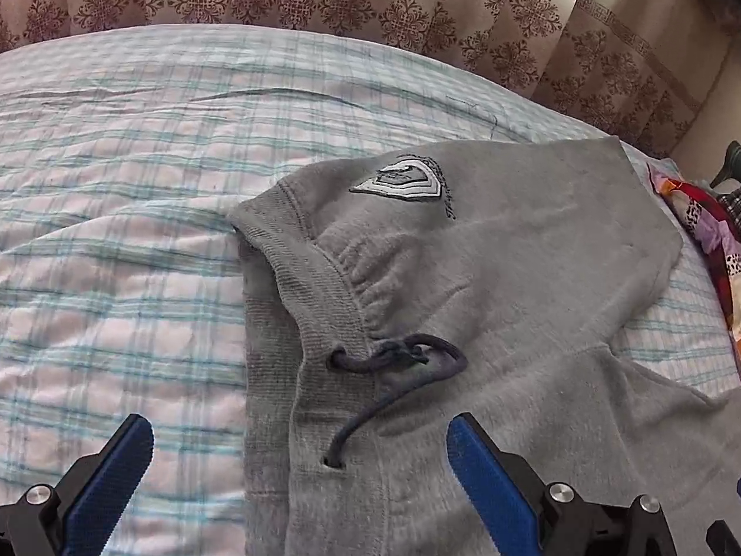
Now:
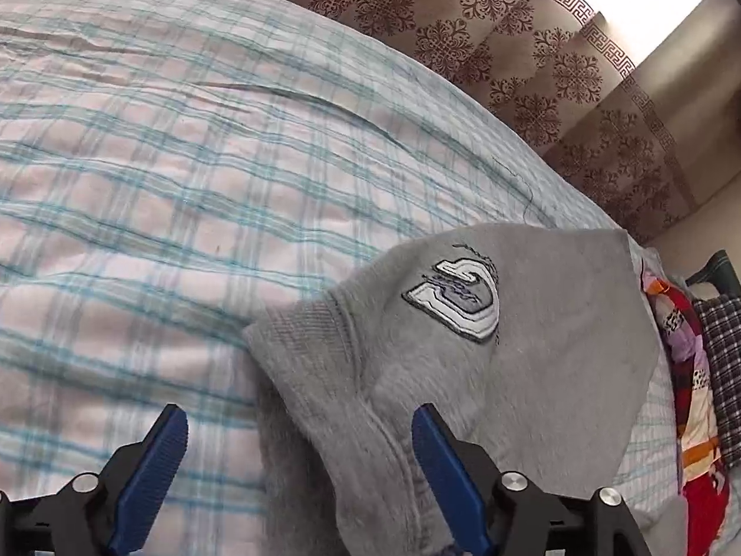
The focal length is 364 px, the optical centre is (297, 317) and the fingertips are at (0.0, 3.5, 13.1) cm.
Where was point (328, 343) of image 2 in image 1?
[277, 207]
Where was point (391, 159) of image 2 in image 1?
[346, 115]
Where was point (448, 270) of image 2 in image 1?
[388, 168]
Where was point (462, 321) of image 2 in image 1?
[391, 189]
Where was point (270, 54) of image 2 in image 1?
[239, 68]
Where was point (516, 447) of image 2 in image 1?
[479, 285]
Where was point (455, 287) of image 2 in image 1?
[390, 175]
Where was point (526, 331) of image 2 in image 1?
[486, 211]
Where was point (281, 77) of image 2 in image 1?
[251, 81]
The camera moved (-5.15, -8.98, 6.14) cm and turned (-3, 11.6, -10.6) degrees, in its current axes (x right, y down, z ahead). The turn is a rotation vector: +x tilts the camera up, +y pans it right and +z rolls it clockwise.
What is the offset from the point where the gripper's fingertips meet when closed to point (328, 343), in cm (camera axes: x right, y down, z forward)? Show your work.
Match in image 1: (277, 207)
Lens distortion: small
With the camera's turn undone = (277, 207) rotated by (3, -11.6, 10.6) degrees = (224, 174)
Disparity in y = 174 - 343 = -169 px
Pixels from centre = 174 - 317 = -143 px
Depth = (focal length × move down - pixels from centre × move ahead) / disparity = (364 × (-8.98) - (-143) × 6.14) / (-169) = (-3268.72 - (-878.02)) / (-169) = -2390.7 / (-169) = 14.1 cm
Right of the camera = (x - centre x) × depth / focal length = (328 - 297) × 14.1 / 364 = 1.2 cm
Down from the camera = (y - centre y) × depth / focal length = (343 - 317) × 14.1 / 364 = 1.0 cm
From the fingertips = (right, down, depth) - fingertips = (1.2, 1.0, 14.1) - (0.0, 3.5, 13.1) = (1.2, -2.5, 1.0) cm
Between the fingers? no
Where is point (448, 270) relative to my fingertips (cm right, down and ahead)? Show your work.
Match in image 1: (388, 168)
Lens distortion: small
With the camera's turn undone = (388, 168) rotated by (3, -11.6, 10.6) degrees = (341, 164)
Disparity in x = 341 - 448 = -107 px
Pixels from centre = 341 - 297 = 44 px
Depth = (focal length × move right - pixels from centre × move ahead) / disparity = (364 × (-5.15) - 44 × 6.14) / (-107) = (-1874.6 - 270.16) / (-107) = -2144.76 / (-107) = 20.0 cm
Right of the camera ≈ 8.9 cm
Down from the camera ≈ -2.8 cm
From the fingertips = (right, down, depth) - fingertips = (8.9, -2.8, 20.0) - (0.0, 3.5, 13.1) = (8.9, -6.3, 6.9) cm
Between the fingers? no
